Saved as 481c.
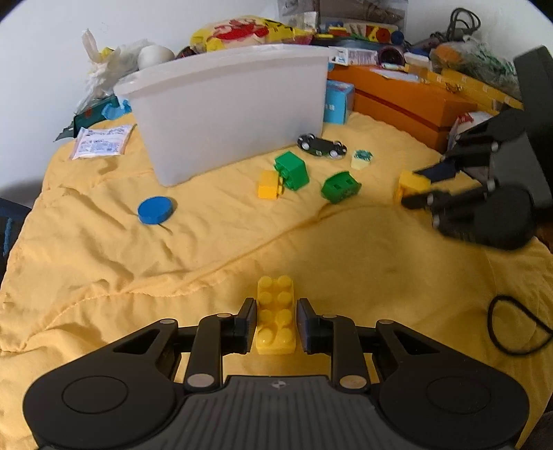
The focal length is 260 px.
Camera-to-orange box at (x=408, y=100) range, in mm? ~328 mm.
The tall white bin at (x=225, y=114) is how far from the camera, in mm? ~256 mm.
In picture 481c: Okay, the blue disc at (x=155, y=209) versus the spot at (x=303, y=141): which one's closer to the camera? The blue disc at (x=155, y=209).
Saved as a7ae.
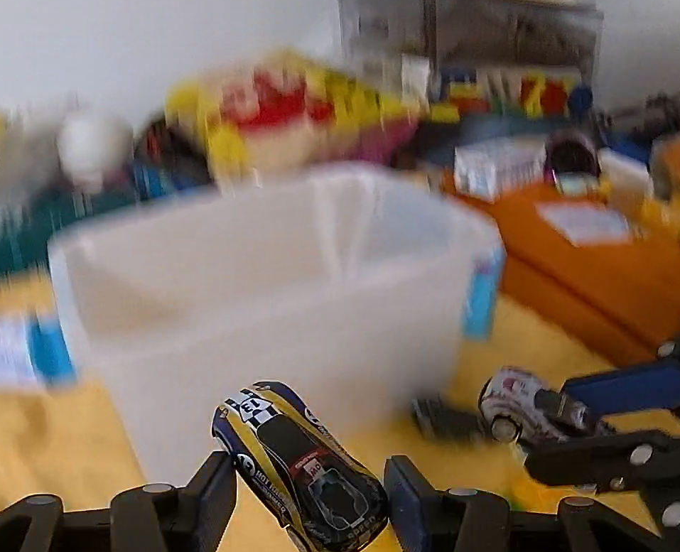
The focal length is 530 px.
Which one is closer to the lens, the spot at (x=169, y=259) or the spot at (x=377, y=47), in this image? The spot at (x=169, y=259).
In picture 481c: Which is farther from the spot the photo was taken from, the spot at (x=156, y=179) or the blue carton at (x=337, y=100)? The blue carton at (x=337, y=100).
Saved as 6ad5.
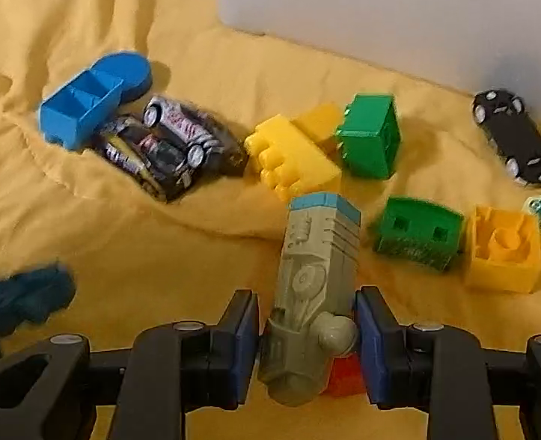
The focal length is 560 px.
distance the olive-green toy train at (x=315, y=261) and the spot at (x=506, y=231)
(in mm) ~124 mm.
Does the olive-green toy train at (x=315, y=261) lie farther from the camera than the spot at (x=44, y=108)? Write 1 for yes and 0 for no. 0
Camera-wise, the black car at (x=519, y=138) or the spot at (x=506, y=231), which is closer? The spot at (x=506, y=231).
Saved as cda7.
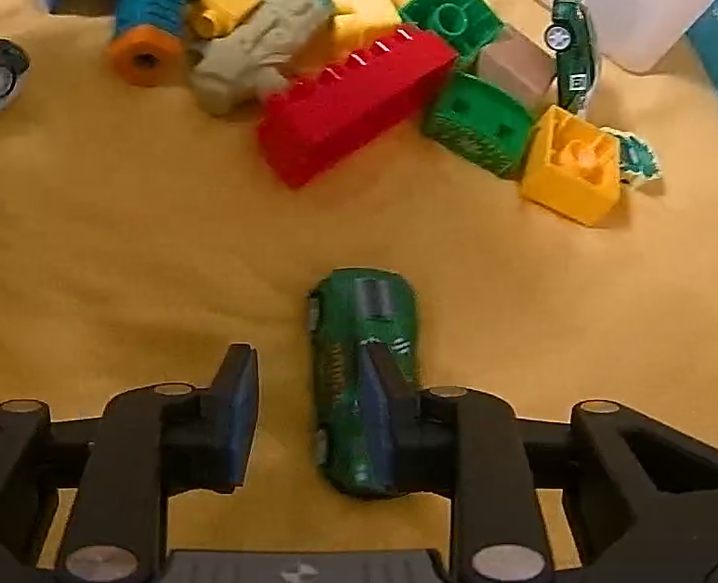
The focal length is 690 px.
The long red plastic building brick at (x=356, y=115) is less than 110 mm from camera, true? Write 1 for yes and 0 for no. 0
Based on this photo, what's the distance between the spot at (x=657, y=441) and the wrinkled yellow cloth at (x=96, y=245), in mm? ~144 mm.
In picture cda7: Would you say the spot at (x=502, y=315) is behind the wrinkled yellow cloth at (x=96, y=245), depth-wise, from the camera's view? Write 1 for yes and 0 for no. 1
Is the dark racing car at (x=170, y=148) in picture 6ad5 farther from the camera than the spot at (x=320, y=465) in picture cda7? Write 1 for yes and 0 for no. 1
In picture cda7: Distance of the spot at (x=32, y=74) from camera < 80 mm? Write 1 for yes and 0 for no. 0
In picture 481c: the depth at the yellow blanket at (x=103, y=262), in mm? ~199 mm.
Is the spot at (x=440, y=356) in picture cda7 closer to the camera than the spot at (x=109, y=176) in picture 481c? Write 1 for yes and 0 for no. 1
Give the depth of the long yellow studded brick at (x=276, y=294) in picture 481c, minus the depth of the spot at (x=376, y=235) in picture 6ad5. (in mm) -92 mm.
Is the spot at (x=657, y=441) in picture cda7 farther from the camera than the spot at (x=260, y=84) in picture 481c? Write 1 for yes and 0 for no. 0
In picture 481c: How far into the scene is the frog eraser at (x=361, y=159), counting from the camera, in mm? ~284 mm.
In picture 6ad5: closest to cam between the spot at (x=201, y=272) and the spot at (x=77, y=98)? The spot at (x=201, y=272).
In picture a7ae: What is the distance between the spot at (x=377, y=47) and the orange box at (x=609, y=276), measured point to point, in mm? ~411 mm.
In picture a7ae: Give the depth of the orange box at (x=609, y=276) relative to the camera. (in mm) ~413 mm.
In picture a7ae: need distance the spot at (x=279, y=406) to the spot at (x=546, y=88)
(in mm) ~621 mm.
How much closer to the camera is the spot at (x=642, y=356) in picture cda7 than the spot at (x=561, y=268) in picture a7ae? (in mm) 236 mm.
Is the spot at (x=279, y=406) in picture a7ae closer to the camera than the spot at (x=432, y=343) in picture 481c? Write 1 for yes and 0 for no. 0
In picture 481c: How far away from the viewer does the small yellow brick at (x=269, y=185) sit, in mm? ~252 mm.
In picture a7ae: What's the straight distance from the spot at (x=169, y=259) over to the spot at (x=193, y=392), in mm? ~157 mm.
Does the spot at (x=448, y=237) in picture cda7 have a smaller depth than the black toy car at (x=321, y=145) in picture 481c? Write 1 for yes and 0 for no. 1
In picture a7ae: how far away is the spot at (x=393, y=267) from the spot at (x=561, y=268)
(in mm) ~246 mm.
